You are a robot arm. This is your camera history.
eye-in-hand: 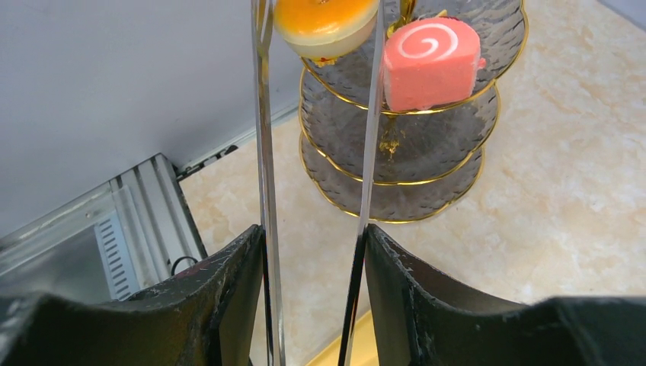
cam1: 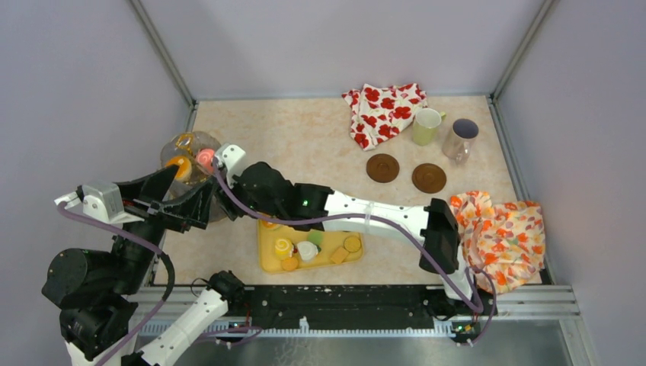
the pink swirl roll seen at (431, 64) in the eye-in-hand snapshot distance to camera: 7 inches
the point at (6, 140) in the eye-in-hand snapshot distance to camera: 15 inches
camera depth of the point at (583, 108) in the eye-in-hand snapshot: 18 inches
